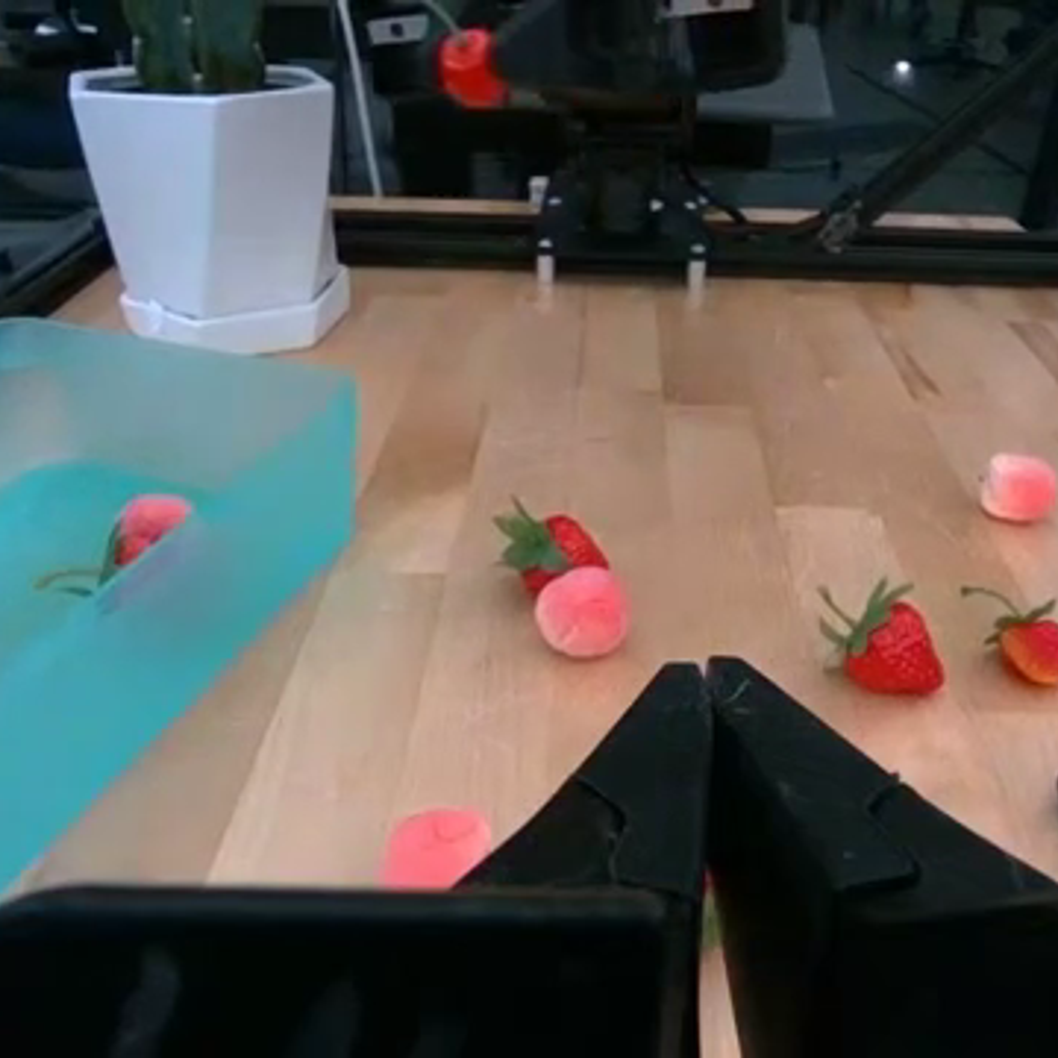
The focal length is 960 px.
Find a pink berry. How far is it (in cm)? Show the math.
Pixel: (1024, 480)
Edge pixels: (981, 484), (1057, 493)
Size in pixels = √((1057 - 981)² + (493 - 484)²) = 77 px
Physical size ≈ 3.3 cm
Distance from the camera = focal length × physical size / size in pixels = 960 × 3.3 / 77 = 41.1 cm
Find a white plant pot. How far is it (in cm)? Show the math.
Pixel: (207, 163)
Edge pixels: (104, 217), (324, 199)
Size in pixels = √((324 - 104)² + (217 - 199)²) = 221 px
Physical size ≈ 11.6 cm
Distance from the camera = focal length × physical size / size in pixels = 960 × 11.6 / 221 = 50.4 cm
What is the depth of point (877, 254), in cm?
69.0
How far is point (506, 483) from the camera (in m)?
0.450
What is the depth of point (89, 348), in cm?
39.8
